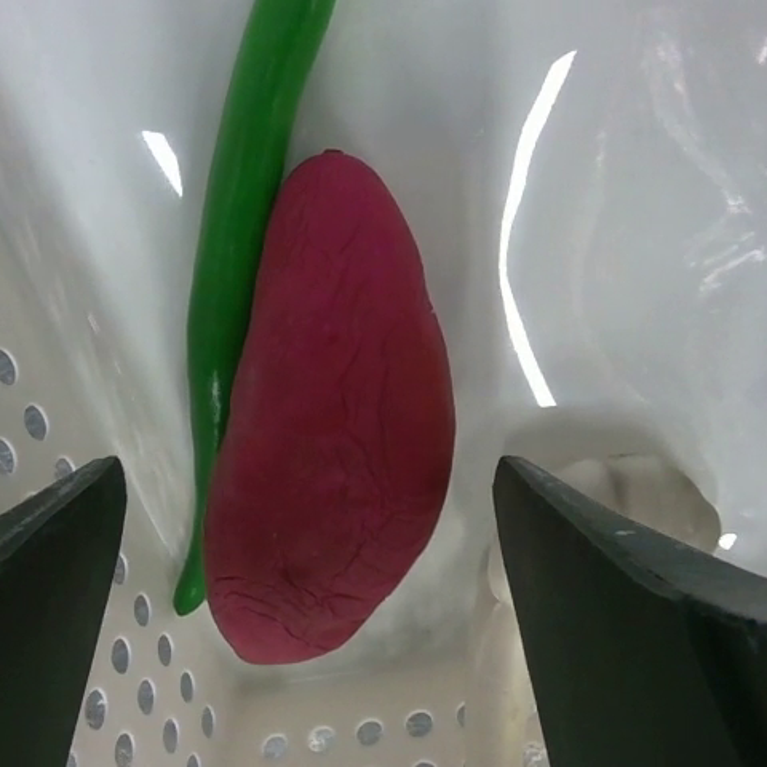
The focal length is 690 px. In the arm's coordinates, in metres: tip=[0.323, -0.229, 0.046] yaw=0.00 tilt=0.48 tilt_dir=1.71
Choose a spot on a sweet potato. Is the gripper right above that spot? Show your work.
Sweet potato: pixel (334, 400)
Going straight down, the gripper lands at: (308, 471)
Offset right in the image: about 0.006 m
Offset up in the image: about 0.024 m
Image right, in the arm's axes = (cos(yaw), sin(yaw)) = (cos(0.00), sin(0.00)) = (1.000, 0.000)
Image up, in the arm's axes = (-sin(yaw), cos(yaw)) = (0.000, 1.000)
Move = offset right * image right + offset up * image up = 0.006 * (1.000, 0.000) + 0.024 * (0.000, 1.000) = (0.006, 0.024) m
Target = tip + move = (0.323, -0.229) + (0.006, 0.024) = (0.329, -0.205) m
Length of the move = sqrt(0.006^2 + 0.024^2) = 0.025 m
Lined up (within 0.02 m)? 0.025 >= 0.02, so no
